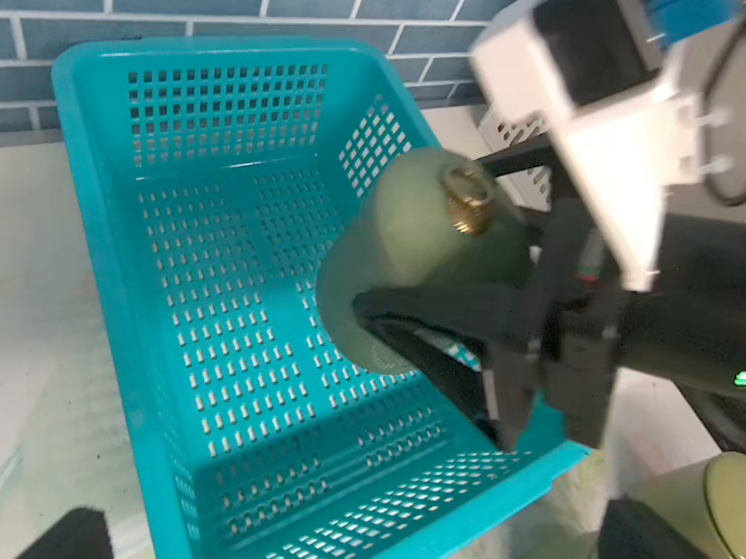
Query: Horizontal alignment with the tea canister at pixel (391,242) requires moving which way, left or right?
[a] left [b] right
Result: b
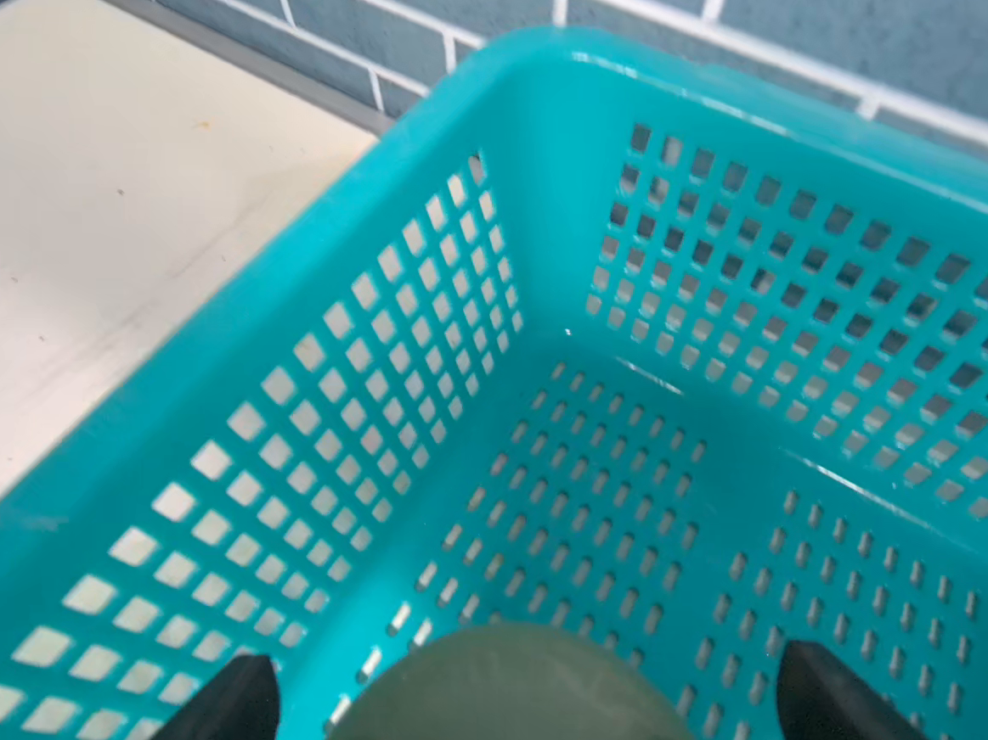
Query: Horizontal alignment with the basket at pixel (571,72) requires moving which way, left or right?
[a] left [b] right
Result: b
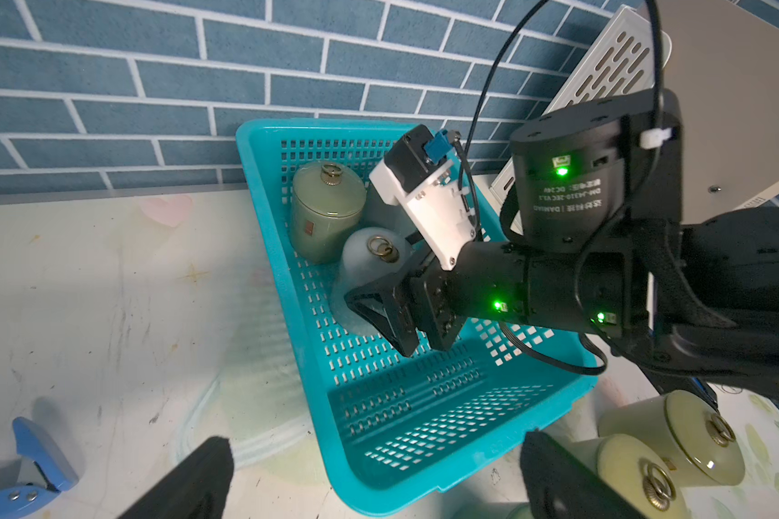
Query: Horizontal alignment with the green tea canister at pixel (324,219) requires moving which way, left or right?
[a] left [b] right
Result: a
